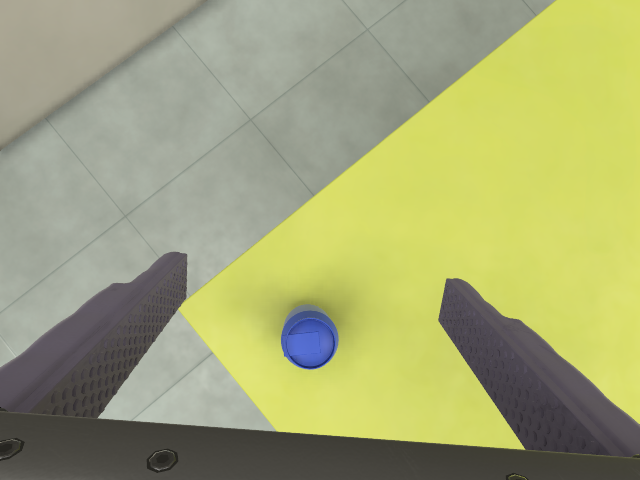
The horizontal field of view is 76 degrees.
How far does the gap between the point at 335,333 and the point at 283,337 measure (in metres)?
0.035

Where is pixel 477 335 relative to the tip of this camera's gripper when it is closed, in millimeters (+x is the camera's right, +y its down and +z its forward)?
(66, 15, -41)

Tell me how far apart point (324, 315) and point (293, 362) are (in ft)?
0.125

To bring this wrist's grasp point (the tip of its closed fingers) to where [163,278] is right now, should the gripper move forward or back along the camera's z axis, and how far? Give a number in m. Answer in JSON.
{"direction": "back", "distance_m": 0.040}

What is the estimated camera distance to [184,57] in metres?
1.119

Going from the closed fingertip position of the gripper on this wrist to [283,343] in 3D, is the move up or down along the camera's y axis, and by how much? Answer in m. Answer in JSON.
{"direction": "down", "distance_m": 0.043}

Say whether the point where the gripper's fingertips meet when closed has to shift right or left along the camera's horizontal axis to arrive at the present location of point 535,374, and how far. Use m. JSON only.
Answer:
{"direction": "right", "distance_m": 0.068}

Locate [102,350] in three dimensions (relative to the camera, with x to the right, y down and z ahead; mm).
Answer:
(-63, 32, 119)

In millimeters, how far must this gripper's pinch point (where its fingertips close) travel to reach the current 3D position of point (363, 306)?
162

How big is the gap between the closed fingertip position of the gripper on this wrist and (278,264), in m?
0.156

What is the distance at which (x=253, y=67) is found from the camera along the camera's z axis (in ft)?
3.699

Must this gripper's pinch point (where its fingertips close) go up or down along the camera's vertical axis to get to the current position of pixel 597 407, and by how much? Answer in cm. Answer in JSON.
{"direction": "down", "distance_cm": 2.1}

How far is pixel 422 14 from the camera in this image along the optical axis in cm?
116.9

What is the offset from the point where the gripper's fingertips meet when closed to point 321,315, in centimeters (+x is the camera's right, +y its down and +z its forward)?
(0.3, 2.7, 7.3)

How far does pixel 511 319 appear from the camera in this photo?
16.3 cm

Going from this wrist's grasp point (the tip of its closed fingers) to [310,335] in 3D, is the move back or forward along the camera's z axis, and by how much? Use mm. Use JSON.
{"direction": "forward", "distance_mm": 62}

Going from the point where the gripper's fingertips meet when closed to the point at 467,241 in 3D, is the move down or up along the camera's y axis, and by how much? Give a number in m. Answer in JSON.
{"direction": "up", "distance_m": 0.023}

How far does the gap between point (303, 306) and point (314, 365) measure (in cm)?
6.4

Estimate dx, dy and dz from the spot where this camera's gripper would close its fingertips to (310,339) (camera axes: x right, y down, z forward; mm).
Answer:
(-4, 41, 62)

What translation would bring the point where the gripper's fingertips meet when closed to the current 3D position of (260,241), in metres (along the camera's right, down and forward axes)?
(-0.051, -0.023, 0.153)
